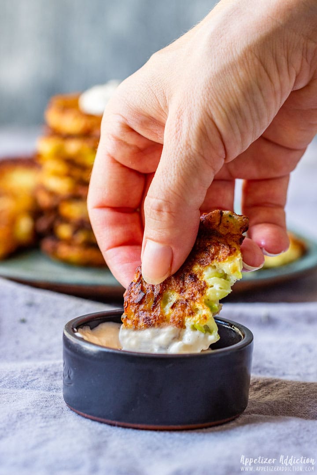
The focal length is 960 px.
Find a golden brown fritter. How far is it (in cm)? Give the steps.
Position in the image: (191, 279)
Endpoints: (132, 328), (247, 224)
Size in pixels = sqrt((247 - 132)^2 + (328 - 224)^2) = 155 px
Actual size: about 6.2 cm
Depth = focal length * actual size / size in pixels = 960 * 6.2 / 155 = 38.4 cm
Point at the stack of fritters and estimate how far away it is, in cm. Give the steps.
Position in the image: (67, 182)
Endpoints: (65, 95), (68, 262)
Size in pixels = sqrt((68 - 65)^2 + (262 - 95)^2) = 167 px
Actual size: about 11.6 cm
Depth = focal length * actual size / size in pixels = 960 * 11.6 / 167 = 66.7 cm
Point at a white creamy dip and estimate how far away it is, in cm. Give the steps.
Position in the image: (149, 339)
Endpoints: (76, 333), (214, 342)
Size in pixels = sqrt((214 - 76)^2 + (342 - 333)^2) = 138 px
Actual size: about 5.5 cm
Depth = focal length * actual size / size in pixels = 960 * 5.5 / 138 = 38.3 cm
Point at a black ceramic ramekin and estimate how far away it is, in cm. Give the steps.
Position in the image: (157, 379)
Endpoints: (63, 378), (248, 382)
Size in pixels = sqrt((248 - 63)^2 + (382 - 378)^2) = 185 px
Actual size: about 7.0 cm
Depth = focal length * actual size / size in pixels = 960 * 7.0 / 185 = 36.3 cm
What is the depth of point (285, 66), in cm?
37.6
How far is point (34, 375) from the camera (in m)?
0.42
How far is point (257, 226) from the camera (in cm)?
47.0
